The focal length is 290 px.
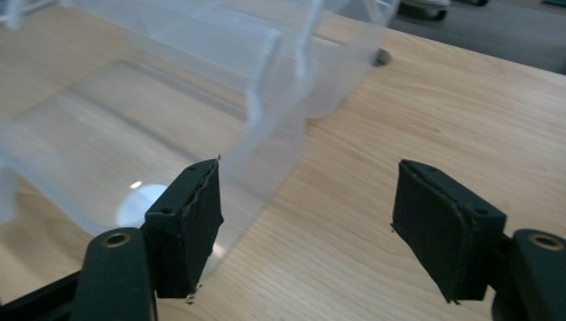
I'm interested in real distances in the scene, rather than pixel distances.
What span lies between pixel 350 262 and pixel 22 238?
26.5 cm

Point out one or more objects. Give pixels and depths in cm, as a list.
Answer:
- pale disc (138, 203): 25.3 cm
- box wall (267, 126): 17.9 cm

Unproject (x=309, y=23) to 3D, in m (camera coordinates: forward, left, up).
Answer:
(0.207, -0.020, 0.099)

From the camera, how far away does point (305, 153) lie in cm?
28.7

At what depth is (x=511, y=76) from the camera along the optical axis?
359mm

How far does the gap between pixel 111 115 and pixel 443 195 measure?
346 mm

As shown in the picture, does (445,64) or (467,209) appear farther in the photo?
(445,64)

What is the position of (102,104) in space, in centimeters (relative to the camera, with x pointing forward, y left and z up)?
(33.6, 21.0, 6.6)

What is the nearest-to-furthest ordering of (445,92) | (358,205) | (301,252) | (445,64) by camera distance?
1. (301,252)
2. (358,205)
3. (445,92)
4. (445,64)

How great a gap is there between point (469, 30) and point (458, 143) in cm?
125.4

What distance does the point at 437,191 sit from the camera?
7.9cm

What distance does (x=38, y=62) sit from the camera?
39.2 centimetres

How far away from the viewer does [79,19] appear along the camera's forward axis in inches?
18.49

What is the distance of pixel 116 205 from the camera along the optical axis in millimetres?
253

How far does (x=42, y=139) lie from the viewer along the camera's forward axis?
0.30 metres

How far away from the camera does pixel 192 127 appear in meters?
0.31

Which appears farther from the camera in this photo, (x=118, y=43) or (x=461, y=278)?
(x=118, y=43)

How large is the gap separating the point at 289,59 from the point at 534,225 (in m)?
0.24
